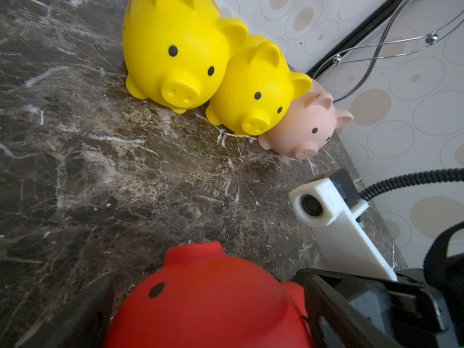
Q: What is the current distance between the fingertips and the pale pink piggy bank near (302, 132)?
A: Close to 237 millimetres.
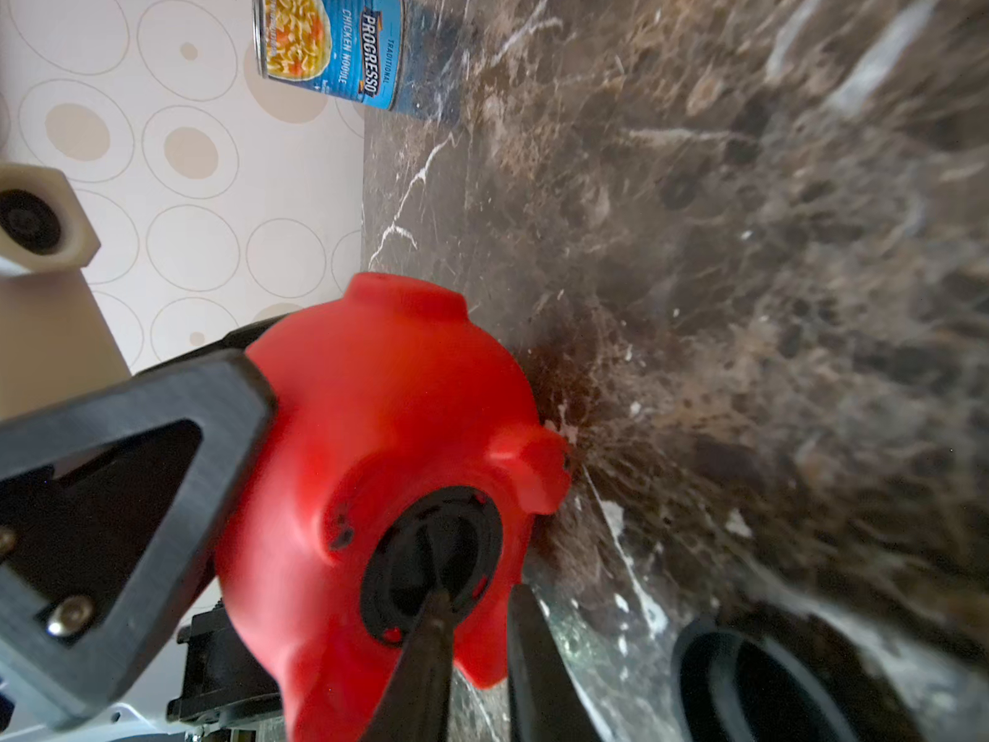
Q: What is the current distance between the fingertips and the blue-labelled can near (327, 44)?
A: Close to 399 millimetres.
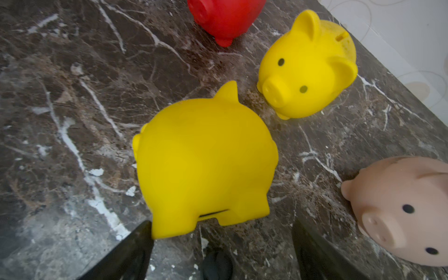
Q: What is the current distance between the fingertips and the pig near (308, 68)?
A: Close to 159 millimetres.
